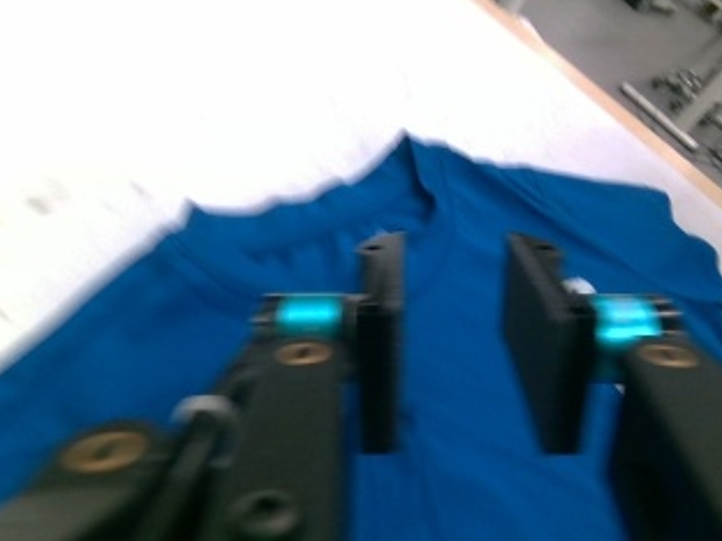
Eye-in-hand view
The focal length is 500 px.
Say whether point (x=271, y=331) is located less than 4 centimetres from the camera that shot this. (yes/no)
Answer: no
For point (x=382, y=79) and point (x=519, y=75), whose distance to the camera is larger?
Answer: point (x=519, y=75)
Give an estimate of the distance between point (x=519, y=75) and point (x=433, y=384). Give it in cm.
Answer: approx. 32.0 centimetres
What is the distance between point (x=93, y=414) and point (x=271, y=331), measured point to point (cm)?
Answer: approx. 8.7 centimetres
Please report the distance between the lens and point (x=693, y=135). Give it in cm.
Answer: approx. 250.6 centimetres
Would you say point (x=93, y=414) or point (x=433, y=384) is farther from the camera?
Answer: point (x=433, y=384)
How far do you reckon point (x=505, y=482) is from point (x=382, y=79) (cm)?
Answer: approx. 24.9 centimetres
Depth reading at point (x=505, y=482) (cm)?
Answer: approx. 17.2 centimetres
